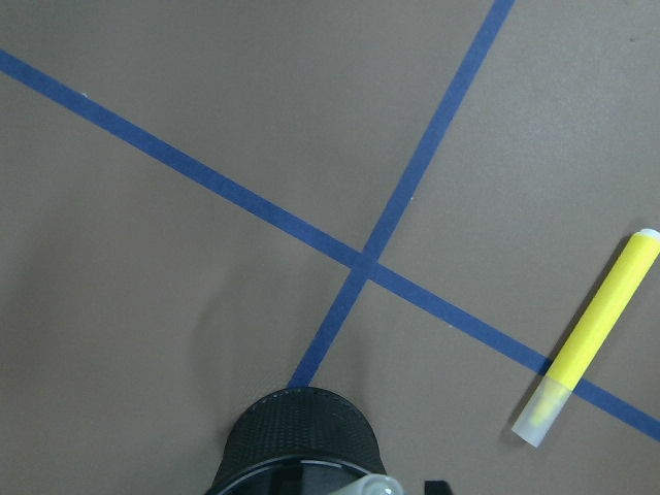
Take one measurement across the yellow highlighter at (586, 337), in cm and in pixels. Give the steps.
Real size: about 13.2 cm
Edge pixels: (523, 438), (654, 229)
Size in the image = sqrt((654 - 523)^2 + (438 - 229)^2) = 247 px
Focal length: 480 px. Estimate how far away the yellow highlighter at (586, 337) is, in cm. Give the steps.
Distance from the camera = focal length * real size / size in the image = 480 * 13.2 / 247 = 25.7 cm
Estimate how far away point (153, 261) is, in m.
0.25
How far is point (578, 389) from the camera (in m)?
0.26
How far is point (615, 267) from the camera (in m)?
0.26
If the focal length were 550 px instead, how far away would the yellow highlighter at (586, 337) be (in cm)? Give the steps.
Distance from the camera = focal length * real size / size in the image = 550 * 13.2 / 247 = 29.4 cm
